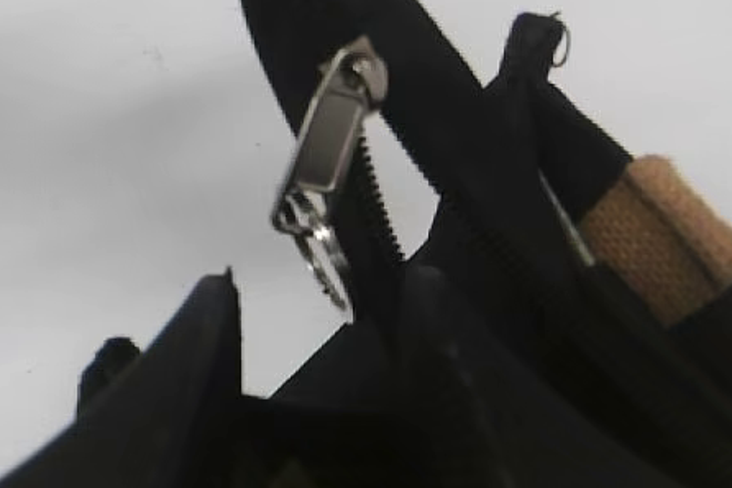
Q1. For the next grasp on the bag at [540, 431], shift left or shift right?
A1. Right.

